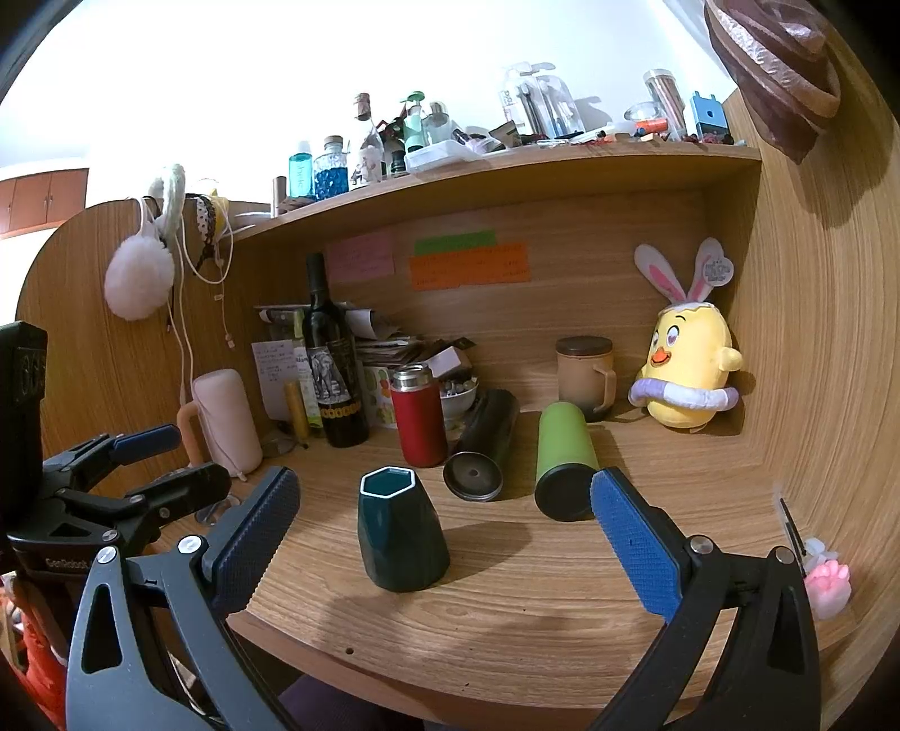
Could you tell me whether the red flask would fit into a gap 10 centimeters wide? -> Yes
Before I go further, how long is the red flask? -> About 13.3 centimeters
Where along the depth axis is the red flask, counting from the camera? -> About 41.2 centimeters
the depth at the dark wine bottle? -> About 47.8 centimeters
